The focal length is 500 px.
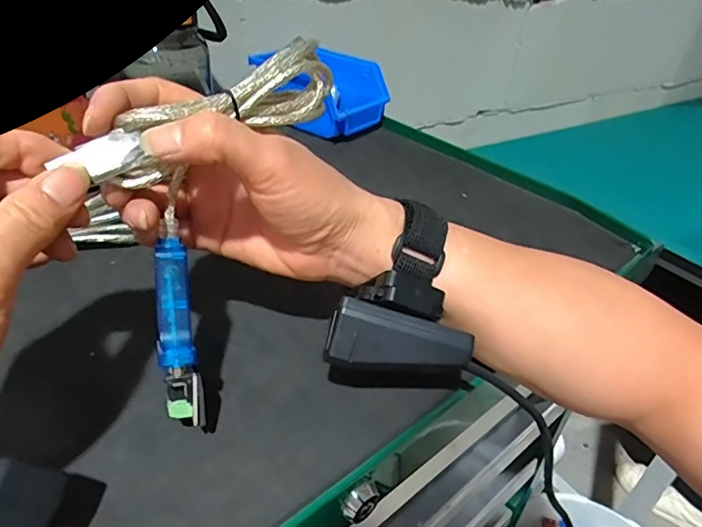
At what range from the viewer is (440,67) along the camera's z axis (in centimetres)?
85.8

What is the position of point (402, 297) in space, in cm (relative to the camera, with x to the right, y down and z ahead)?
(2.5, 1.7, 24.4)

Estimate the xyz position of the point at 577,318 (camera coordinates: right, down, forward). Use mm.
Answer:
(119, 29, 265)

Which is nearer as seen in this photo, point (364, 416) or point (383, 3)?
point (364, 416)

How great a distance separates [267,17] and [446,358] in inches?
21.00

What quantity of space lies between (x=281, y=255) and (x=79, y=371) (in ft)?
0.422

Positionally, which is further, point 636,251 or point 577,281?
point 636,251

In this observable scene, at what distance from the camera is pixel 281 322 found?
0.318 m

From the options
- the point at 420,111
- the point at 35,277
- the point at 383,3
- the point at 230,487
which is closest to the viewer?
the point at 230,487

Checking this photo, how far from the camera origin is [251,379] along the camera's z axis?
0.278 m

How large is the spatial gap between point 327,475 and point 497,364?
111 mm

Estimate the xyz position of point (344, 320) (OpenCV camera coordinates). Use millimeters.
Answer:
(-3, 27, 240)

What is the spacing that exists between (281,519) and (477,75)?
0.874 meters

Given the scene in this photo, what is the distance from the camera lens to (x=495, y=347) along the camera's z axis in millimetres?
273

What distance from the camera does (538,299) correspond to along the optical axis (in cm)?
26.7

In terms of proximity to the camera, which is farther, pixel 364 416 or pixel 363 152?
pixel 363 152

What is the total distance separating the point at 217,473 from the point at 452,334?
0.415ft

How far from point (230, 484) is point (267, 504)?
0.73 inches

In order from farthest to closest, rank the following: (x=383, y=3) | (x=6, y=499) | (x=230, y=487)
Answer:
(x=383, y=3) > (x=230, y=487) > (x=6, y=499)

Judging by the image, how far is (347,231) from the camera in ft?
0.829

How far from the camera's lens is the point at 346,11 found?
700 mm

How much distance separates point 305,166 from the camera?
0.232m

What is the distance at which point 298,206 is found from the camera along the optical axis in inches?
9.11
